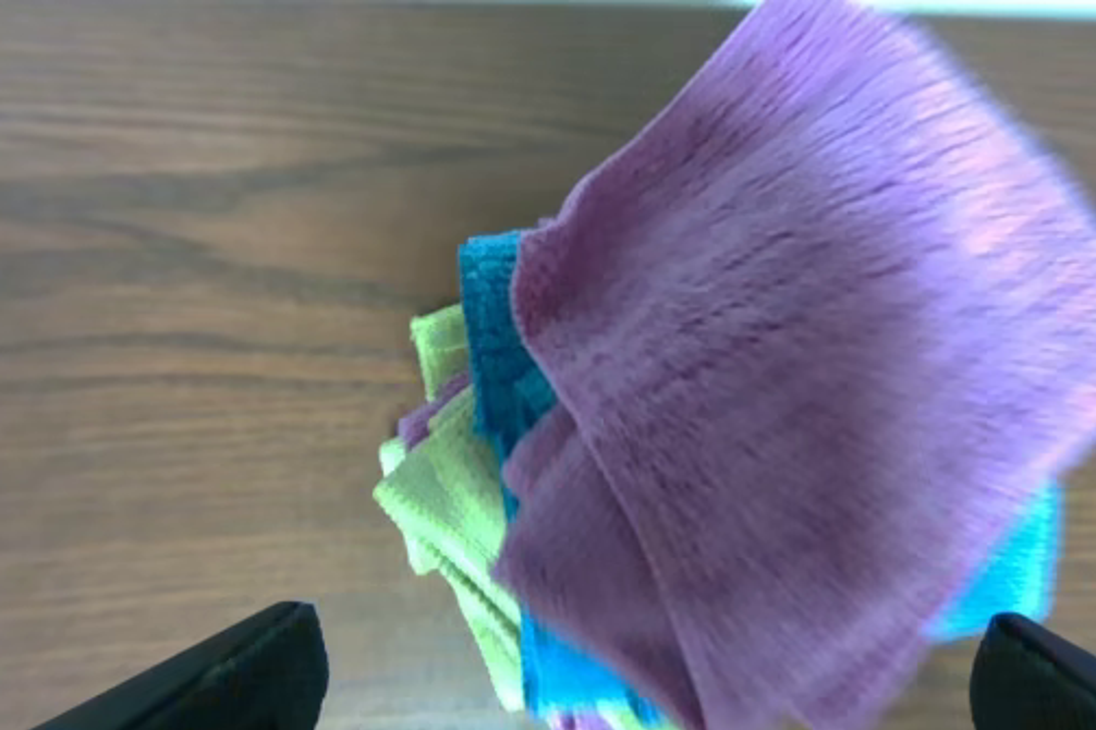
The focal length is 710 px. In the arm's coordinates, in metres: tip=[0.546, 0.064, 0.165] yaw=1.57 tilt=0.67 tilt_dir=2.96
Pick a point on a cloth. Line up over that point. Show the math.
Cloth: at (848, 325)
Going straight down, the gripper lands at: (611, 616)
Error right in the picture ≈ 0.044 m
Error up in the picture ≈ 0.055 m
Picture right, in the arm's axes = (cos(yaw), sin(yaw)) = (cos(1.57), sin(1.57)) = (0.001, 1.000)
Picture up, in the arm's axes = (-sin(yaw), cos(yaw)) = (-1.000, 0.001)
Move = error right × picture right + error up × picture up = 0.044 × (0.001, 1.000) + 0.055 × (-1.000, 0.001) = (-0.055, 0.044) m
Goal = tip + move = (0.546, 0.064) + (-0.055, 0.044) = (0.491, 0.108) m
Length of the move = √((-0.055)² + 0.044²) = 0.070 m
Lined up to begin with (within 0.02 m)? 0.070 ≥ 0.02, so no
